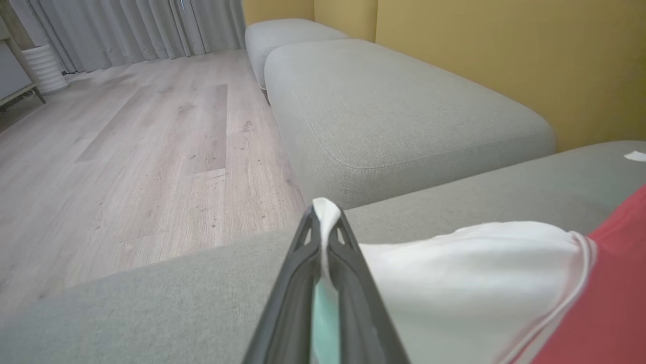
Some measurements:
Input: Which one is more in the foreground, the spot at pixel (185, 119) or the spot at pixel (161, 93)?
Output: Pretty sure it's the spot at pixel (185, 119).
Input: How far is the spot at pixel (386, 110) from me, looking through this camera, in cm? Round it.
Output: The spot at pixel (386, 110) sits about 55cm away.
Input: what is distance of the spot at pixel (543, 111) to the camera
Measure in cm. Round it.
Output: Looks like 60cm.
Input: How far is the spot at pixel (544, 184) from me, looking through this camera, in cm? Round it.
Output: 33cm.
Input: At what distance from the camera does the spot at pixel (343, 108) appear, in cm? Round it.
Output: Roughly 58cm from the viewpoint.
Input: camera to the spot at pixel (435, 15) distance pls
Measure in cm. Round it.
Output: Estimated at 89cm.
Input: From the spot at pixel (343, 108), how far is the spot at pixel (435, 15), in cm? Round it.
Output: Estimated: 67cm.
Input: Not the pixel distance, the real one: how far is the spot at pixel (543, 111) from the spot at pixel (185, 119), in cm? Round it.
Output: About 163cm, straight-line.
